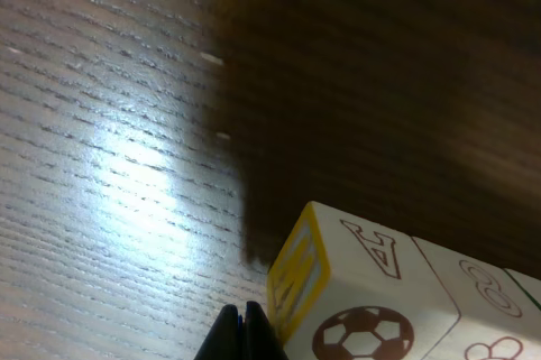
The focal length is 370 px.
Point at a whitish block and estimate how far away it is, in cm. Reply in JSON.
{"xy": [364, 312], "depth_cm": 7.4}
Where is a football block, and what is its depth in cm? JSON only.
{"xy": [406, 320], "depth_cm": 7.5}
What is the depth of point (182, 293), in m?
0.113
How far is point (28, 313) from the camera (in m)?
0.119
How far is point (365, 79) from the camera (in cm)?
8.1
